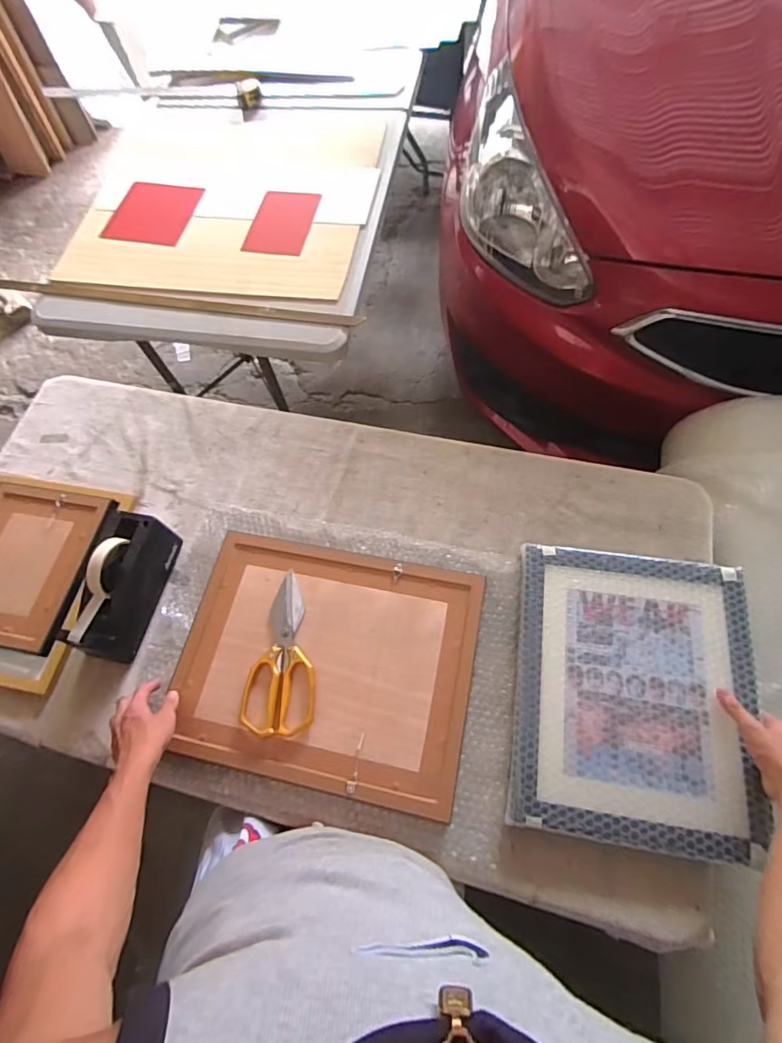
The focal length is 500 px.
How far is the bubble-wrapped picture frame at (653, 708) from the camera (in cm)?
64.6
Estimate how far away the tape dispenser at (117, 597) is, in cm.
73.2
